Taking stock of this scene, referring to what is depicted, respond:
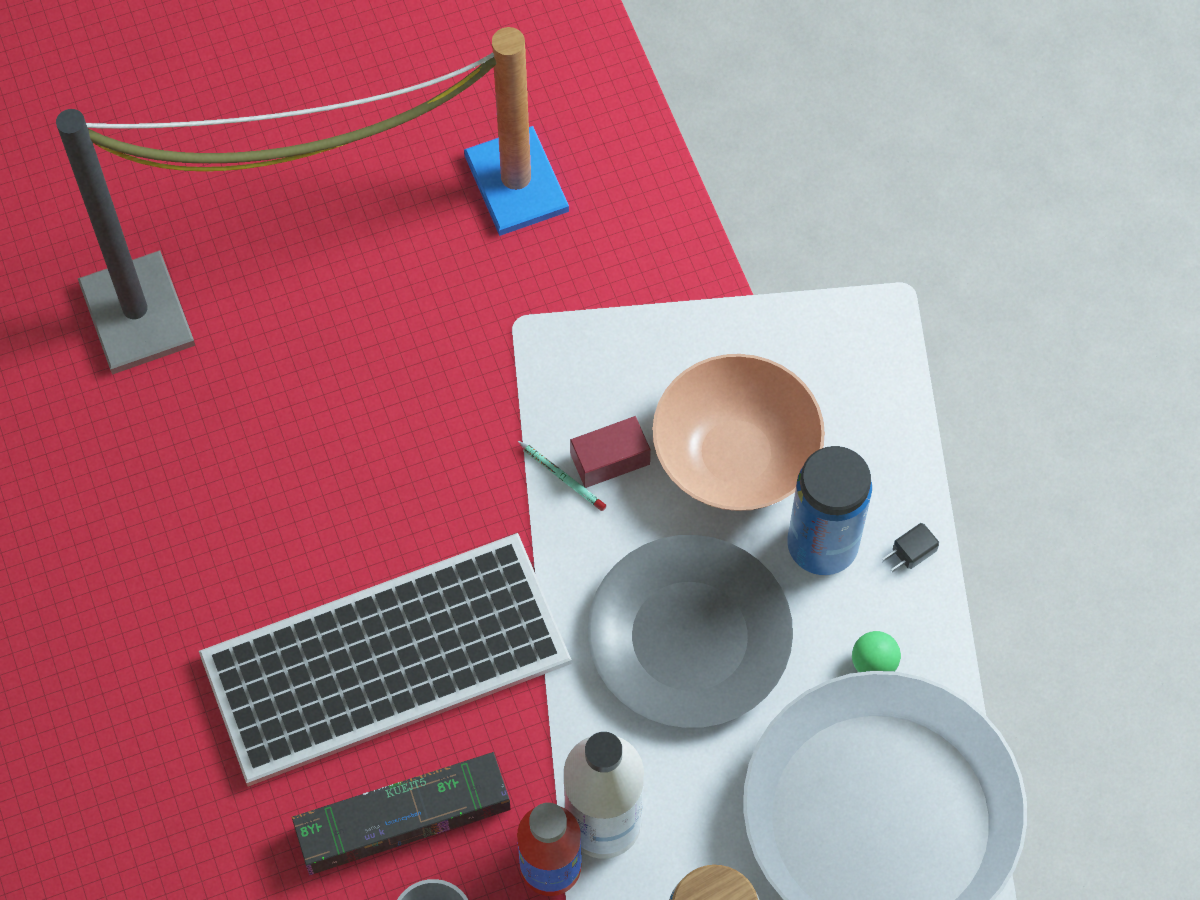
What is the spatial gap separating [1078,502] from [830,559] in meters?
1.061

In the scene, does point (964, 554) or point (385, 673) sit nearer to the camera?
point (385, 673)

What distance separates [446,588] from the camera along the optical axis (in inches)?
93.31

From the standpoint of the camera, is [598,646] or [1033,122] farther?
[1033,122]

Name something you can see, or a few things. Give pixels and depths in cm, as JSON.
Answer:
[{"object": "bottle", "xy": [605, 793], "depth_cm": 214.2}, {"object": "block", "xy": [610, 451], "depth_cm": 240.1}]

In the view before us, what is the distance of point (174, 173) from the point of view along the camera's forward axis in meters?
2.562

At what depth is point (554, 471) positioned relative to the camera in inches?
95.46

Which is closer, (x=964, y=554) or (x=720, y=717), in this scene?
(x=720, y=717)

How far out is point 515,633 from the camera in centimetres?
234.9

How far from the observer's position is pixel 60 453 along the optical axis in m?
2.442

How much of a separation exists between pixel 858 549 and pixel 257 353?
58.6 centimetres

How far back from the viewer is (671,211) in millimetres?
2545

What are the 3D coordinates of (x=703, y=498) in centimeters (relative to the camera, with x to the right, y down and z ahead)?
(9.2, 4.3, 238.6)

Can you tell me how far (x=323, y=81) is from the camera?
102.55 inches

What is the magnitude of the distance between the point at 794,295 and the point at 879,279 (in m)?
0.977

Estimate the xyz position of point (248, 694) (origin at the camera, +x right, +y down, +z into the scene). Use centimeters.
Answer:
(-30.7, 21.3, 232.9)

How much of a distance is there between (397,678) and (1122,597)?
4.115 ft

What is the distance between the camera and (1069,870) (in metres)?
3.141
